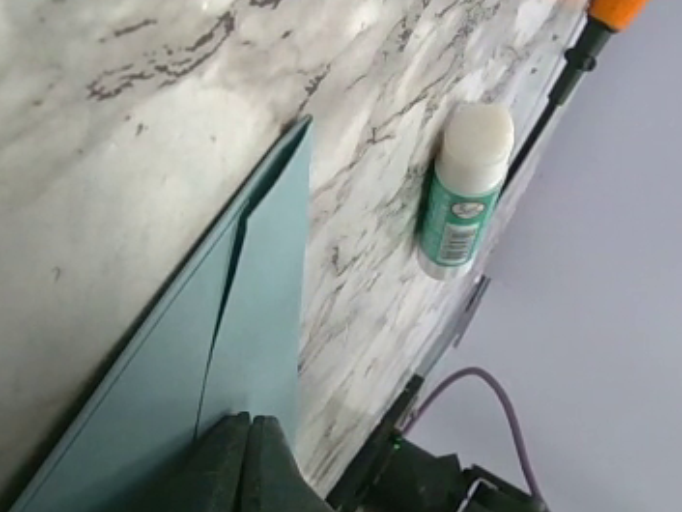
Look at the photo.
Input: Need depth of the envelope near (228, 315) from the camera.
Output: 11.3 cm
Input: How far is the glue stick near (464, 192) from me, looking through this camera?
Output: 21.0 cm
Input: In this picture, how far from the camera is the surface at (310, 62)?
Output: 10.0 cm
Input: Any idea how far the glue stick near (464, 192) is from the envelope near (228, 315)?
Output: 11.2 cm
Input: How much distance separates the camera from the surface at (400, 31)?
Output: 13.0 cm
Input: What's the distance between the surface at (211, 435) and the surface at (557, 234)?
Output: 68.4 cm
